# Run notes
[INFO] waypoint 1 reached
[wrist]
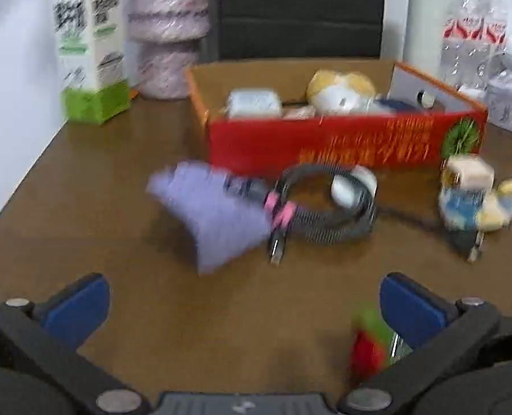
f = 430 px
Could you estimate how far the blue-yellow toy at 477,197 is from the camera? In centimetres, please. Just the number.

37.3

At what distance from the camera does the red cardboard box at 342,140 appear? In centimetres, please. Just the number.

40.4

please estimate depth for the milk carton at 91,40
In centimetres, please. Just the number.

48.4

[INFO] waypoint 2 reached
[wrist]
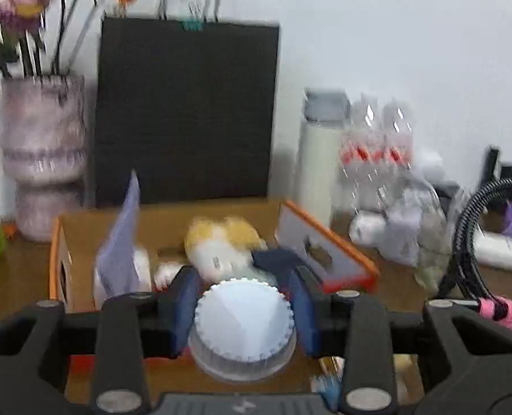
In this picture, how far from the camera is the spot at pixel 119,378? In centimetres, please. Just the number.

6.7

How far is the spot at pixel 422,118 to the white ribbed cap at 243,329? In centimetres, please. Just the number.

77.1

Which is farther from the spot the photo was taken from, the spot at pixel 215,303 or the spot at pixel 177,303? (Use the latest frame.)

spot at pixel 215,303

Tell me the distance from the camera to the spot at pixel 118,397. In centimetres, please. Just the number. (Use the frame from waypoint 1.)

6.2

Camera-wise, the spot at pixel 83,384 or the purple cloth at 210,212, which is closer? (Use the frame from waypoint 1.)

spot at pixel 83,384

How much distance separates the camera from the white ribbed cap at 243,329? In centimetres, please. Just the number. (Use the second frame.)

12.4

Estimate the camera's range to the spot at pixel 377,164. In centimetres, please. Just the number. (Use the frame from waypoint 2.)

73.9

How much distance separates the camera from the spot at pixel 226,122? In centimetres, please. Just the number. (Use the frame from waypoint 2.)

58.2

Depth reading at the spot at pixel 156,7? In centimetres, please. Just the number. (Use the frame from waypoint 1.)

54.6

